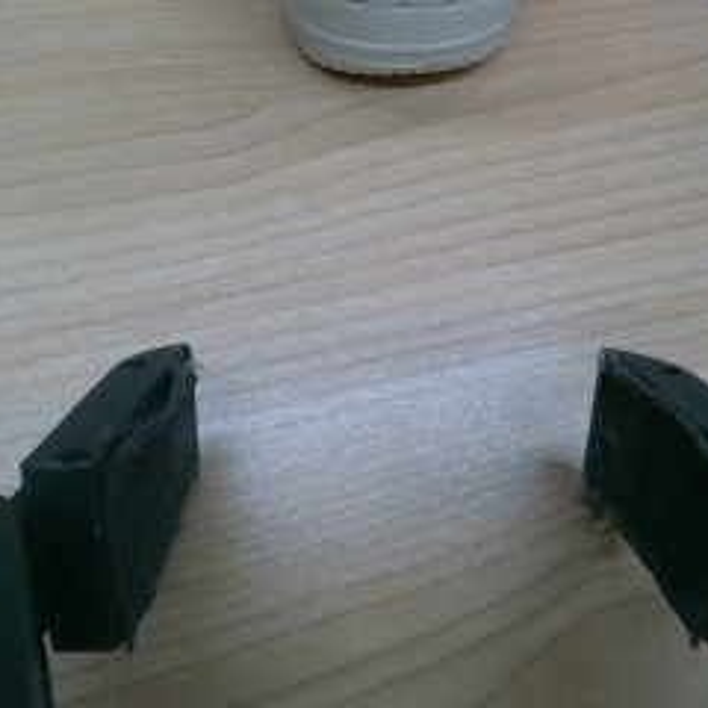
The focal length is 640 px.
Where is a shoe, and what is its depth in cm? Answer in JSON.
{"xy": [370, 36], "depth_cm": 14.1}
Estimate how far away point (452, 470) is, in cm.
10.7
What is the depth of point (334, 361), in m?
0.117
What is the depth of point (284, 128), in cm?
14.6
